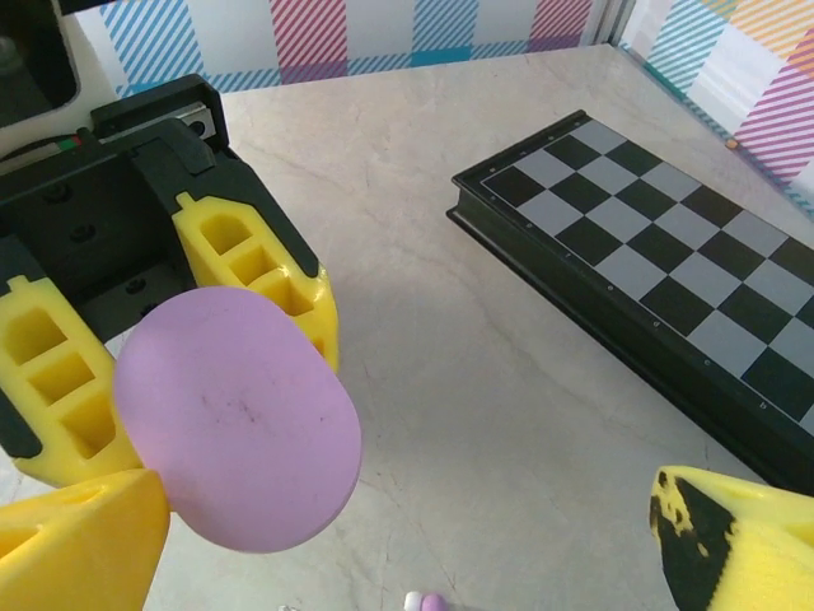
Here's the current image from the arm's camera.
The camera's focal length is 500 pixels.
From the camera, how far is the case located at (x=235, y=419)? In inches, please.
3.8

How far do the fingertips need to slide left or right to match up with the case located at (x=235, y=419)? In inches, please. Count right as positive.
-1.3

Compute the up-down displacement of the case located at (x=235, y=419) from the gripper's pointing axis in the gripper's frame. In inches, please. Positive means up.
0.4

